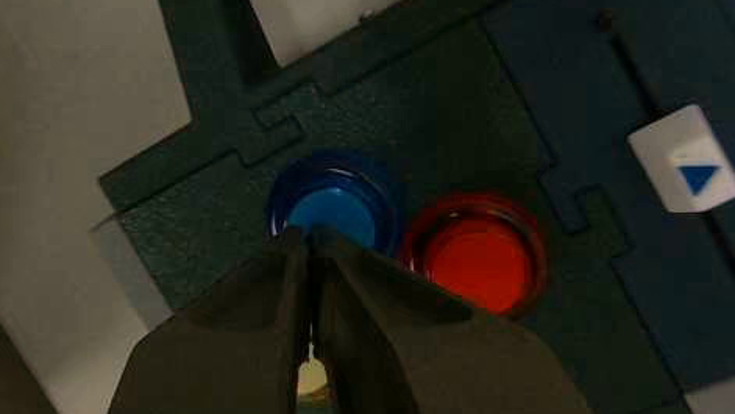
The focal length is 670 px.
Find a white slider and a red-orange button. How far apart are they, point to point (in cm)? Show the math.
White slider: at (687, 158), depth: about 12.8 cm
Red-orange button: at (476, 249), depth: about 14.7 cm
Difference across the image: about 4.1 cm
Depth difference = 14.7 - 12.8 = 1.9 cm
Straight-line distance = sqrt(difference across the image^2 + depth difference^2) = sqrt(4.1^2 + 1.9^2) = 4.5 cm
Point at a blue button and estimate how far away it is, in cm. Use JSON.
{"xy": [334, 202], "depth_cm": 15.1}
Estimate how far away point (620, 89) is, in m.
0.14
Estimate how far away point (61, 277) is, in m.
0.28
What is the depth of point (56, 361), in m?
0.29
